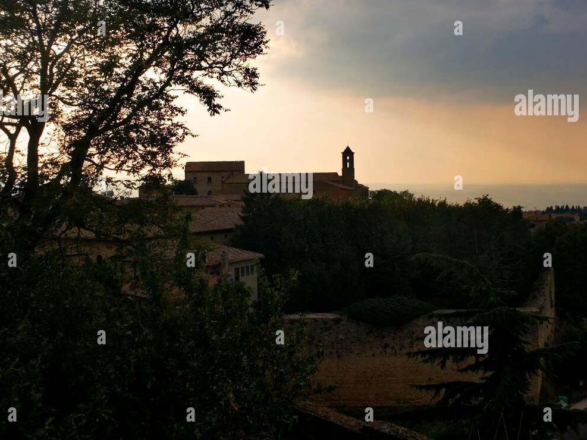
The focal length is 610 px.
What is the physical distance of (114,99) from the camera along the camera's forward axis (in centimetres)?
1334

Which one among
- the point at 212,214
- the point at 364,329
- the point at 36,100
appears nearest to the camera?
the point at 36,100

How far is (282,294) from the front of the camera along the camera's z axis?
28.8 ft

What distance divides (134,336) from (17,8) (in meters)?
8.95

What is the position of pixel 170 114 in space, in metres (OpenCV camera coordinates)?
(-2.88, -2.48, 14.29)

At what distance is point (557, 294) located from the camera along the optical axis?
134 ft

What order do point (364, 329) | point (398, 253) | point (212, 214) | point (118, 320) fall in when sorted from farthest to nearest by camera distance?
point (212, 214)
point (398, 253)
point (364, 329)
point (118, 320)

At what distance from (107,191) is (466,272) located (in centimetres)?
797

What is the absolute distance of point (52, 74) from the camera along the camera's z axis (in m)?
13.1

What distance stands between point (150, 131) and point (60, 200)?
114 inches

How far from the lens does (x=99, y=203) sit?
12866 millimetres

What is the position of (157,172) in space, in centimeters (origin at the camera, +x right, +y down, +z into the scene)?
(-317, -112, 1420)

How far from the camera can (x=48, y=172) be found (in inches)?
513

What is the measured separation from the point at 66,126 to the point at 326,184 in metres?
59.7

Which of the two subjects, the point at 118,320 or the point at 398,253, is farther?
the point at 398,253

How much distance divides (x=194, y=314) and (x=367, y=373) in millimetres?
16946

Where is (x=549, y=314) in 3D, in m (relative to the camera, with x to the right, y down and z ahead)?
(13.35, 4.95, 32.28)

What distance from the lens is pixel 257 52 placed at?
15222 millimetres

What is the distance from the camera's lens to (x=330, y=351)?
940 inches

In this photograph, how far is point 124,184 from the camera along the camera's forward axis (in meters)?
13.7

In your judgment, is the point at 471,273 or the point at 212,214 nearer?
the point at 471,273

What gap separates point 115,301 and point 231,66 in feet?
27.1

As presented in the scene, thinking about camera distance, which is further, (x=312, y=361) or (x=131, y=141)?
(x=131, y=141)
